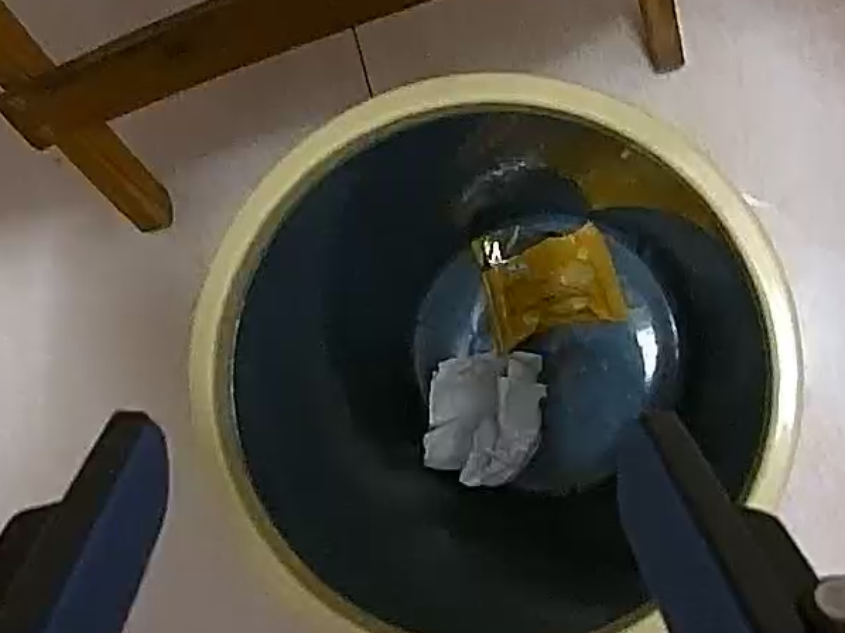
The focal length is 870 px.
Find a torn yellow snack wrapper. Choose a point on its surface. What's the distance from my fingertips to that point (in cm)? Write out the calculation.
Where the fingertips would meet: pixel (399, 437), depth ≈ 12.9 cm
Torn yellow snack wrapper: pixel (558, 283), depth ≈ 53.2 cm
Ahead = object depth − fingertip depth = 53.2 − 12.9 = 40.3 cm
Right of the fingertips ≈ 10.3 cm
Down from the fingertips ≈ 1.6 cm
Total distance = √(ahead² + right² + down²) = √(40.3² + 10.3² + 1.6²) = 41.6 cm
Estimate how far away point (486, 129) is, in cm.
37.9
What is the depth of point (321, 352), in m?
0.443
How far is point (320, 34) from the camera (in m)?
0.482
